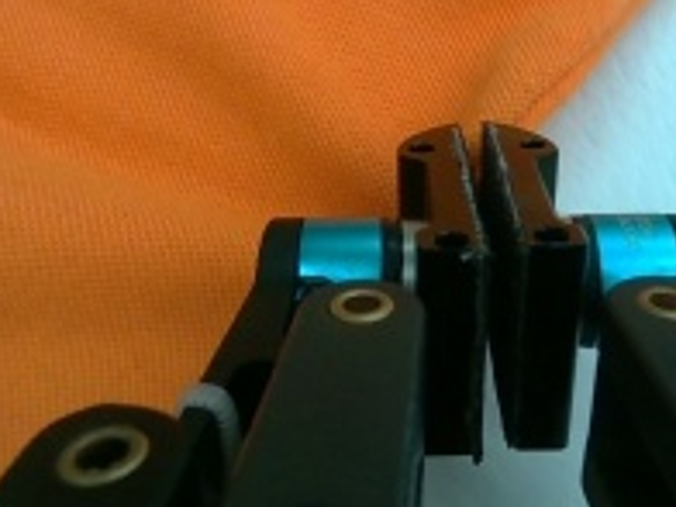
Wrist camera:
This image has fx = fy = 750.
[INFO] viewer distance to the cloth seen at 29,77: 0.13m
[INFO] viewer distance to the spot at pixel 443,384: 0.09m
[INFO] viewer distance to the spot at pixel 239,343: 0.08m
[INFO] viewer distance to the spot at pixel 81,305: 0.11m
